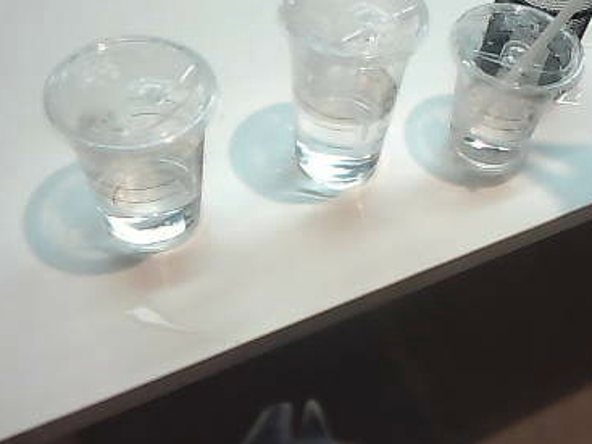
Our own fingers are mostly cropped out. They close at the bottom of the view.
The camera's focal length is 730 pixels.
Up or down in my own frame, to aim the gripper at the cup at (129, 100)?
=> Move down.
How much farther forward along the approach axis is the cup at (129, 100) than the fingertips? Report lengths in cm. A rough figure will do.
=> Still 32cm.
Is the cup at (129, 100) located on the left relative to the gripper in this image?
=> yep
